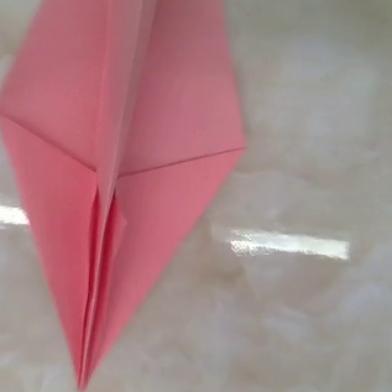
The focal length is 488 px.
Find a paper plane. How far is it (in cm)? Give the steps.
Pixel: (118, 161)
Edges: (15, 174), (243, 135)
Apparent size = √((243 − 15)² + (174 − 135)²) = 231 px
Real size ≈ 9.8 cm
Distance from the camera = focal length × real size / apparent size = 488 × 9.8 / 231 = 20.7 cm
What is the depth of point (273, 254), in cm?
21.4
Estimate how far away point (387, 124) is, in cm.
20.6
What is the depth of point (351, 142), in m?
0.207
